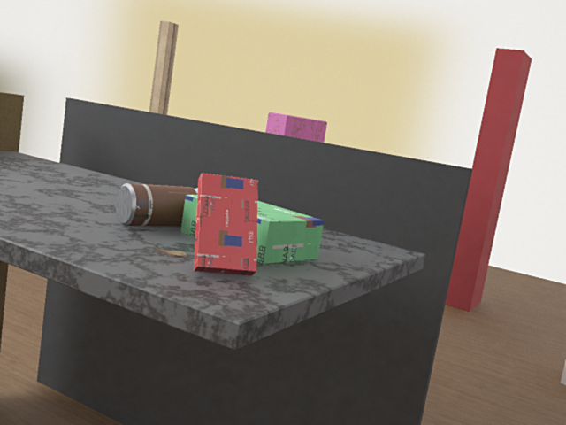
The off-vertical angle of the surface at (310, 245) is 0°.
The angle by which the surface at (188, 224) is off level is 90°.
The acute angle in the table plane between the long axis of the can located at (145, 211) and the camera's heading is 50°.
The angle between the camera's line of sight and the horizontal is 9°.
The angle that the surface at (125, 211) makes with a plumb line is 0°.
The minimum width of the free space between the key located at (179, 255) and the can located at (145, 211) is 0.126 m.
